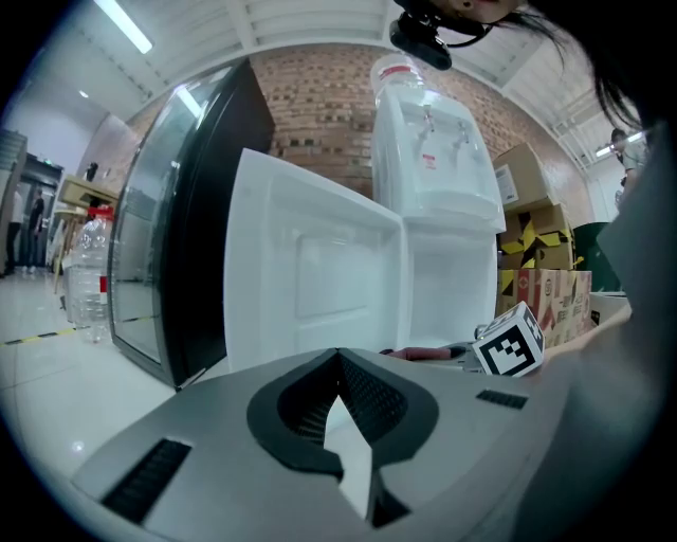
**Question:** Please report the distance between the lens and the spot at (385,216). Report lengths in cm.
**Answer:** Roughly 25.0 centimeters.

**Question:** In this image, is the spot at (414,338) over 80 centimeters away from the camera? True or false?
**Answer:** false

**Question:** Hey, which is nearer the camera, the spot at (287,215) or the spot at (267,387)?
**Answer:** That would be the spot at (267,387).

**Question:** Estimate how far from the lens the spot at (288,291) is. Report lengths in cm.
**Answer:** Somewhere near 17.6 centimeters.

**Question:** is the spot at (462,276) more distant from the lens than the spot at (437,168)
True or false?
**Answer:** true

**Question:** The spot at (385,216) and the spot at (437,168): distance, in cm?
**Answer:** It's about 25.0 centimeters.

